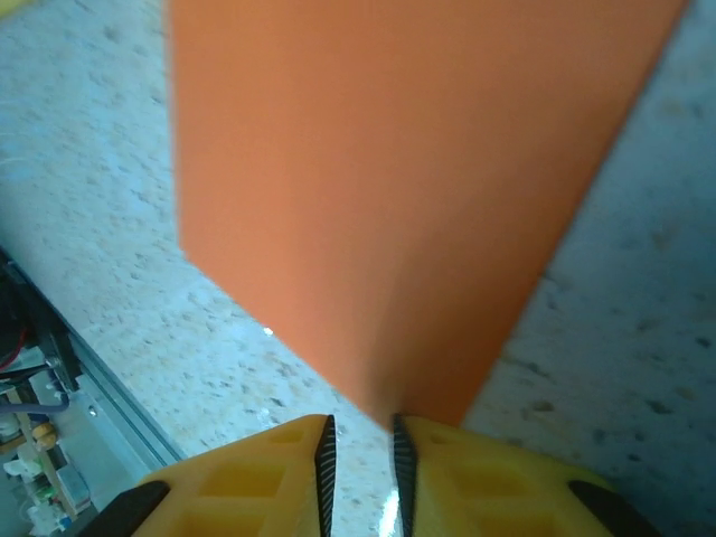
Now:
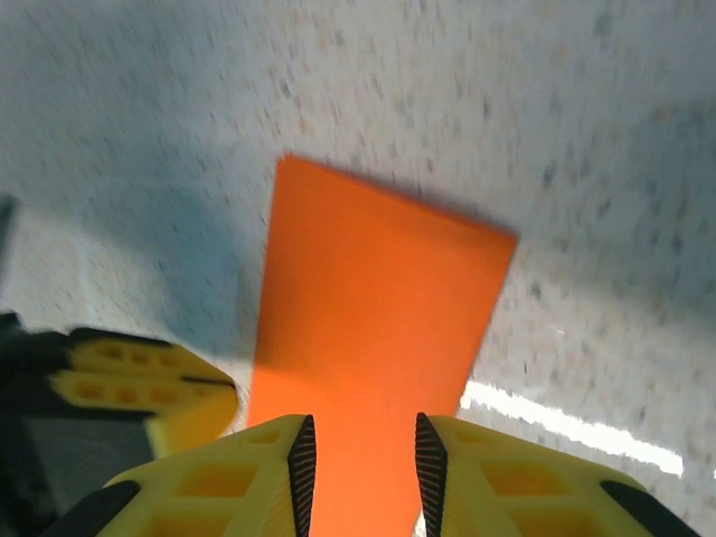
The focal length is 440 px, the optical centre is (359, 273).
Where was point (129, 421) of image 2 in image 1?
moved
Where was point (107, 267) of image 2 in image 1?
out of view
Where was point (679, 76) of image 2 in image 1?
out of view
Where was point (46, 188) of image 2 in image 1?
out of view
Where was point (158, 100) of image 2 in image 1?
out of view
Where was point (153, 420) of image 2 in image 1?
moved
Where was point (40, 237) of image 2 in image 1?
out of view
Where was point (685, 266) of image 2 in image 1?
out of view
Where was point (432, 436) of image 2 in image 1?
on the gripper
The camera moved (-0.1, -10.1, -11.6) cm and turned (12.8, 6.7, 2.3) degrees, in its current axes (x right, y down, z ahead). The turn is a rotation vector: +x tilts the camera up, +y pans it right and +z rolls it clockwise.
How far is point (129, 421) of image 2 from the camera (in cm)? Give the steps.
Match in image 1: it moved, so can't triangulate
Depth ≈ 14.1 cm
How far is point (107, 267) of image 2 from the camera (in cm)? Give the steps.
Match in image 1: out of view, so can't triangulate
Depth ≈ 26.7 cm
